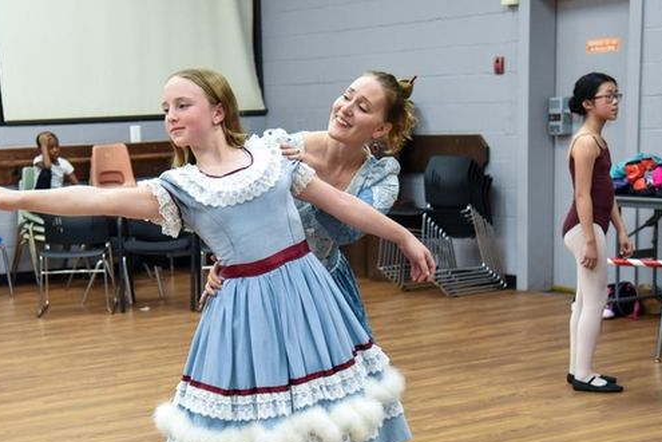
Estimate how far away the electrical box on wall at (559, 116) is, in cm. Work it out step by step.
Opposite edges: (557, 96), (560, 136)
Physical size ≈ 29.0 cm
Apparent size = sqrt((560 - 557)^2 + (136 - 96)^2) = 40 px
Focal length ≈ 1180 px
Distance from the camera = focal length * physical size / apparent size = 1180 * 29.0 / 40 = 855.5 cm
